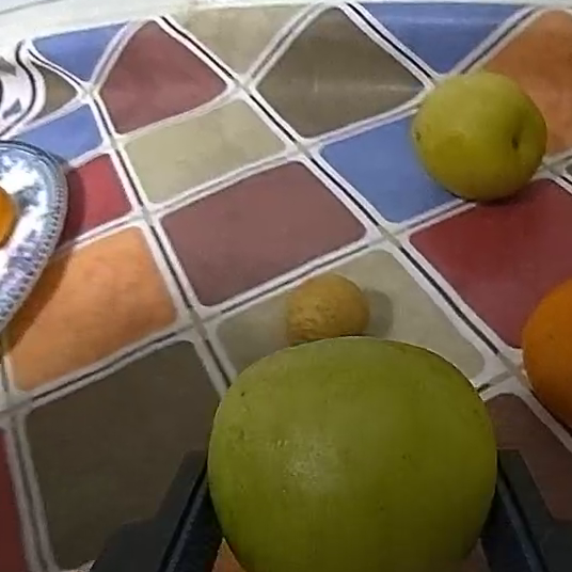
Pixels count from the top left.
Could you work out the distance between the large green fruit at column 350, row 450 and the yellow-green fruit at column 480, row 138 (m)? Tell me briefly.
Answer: Best guess: 0.160 meters.
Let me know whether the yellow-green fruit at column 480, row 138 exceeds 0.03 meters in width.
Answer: yes
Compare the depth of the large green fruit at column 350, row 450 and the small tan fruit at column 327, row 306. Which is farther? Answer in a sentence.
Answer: The small tan fruit sits farther back.
